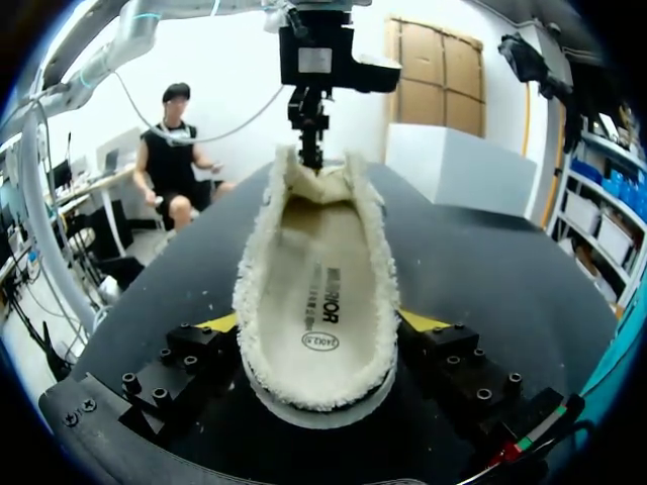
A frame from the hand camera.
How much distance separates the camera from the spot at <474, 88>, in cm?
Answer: Maybe 100 cm.
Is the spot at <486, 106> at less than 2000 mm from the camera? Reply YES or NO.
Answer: YES
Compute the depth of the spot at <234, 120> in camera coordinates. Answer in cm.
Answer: Around 134 cm.
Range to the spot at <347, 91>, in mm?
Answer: I'd estimate 1224 mm.
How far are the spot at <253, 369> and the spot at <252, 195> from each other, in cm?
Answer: Looks like 33 cm.
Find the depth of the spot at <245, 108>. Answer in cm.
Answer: Somewhere near 130 cm.
